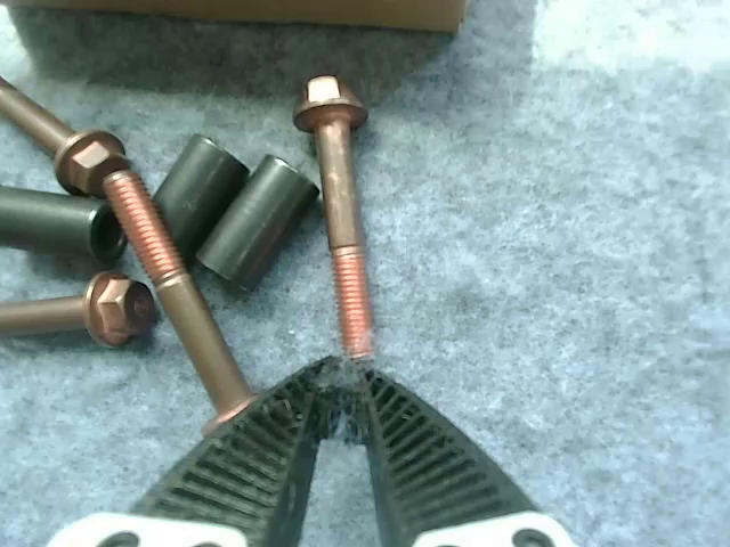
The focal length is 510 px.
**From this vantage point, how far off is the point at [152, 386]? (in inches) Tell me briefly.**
5.8 in, roughly.

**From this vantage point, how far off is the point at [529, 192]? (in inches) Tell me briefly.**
5.6 in, roughly.

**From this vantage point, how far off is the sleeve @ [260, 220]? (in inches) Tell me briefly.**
5.4 in, roughly.

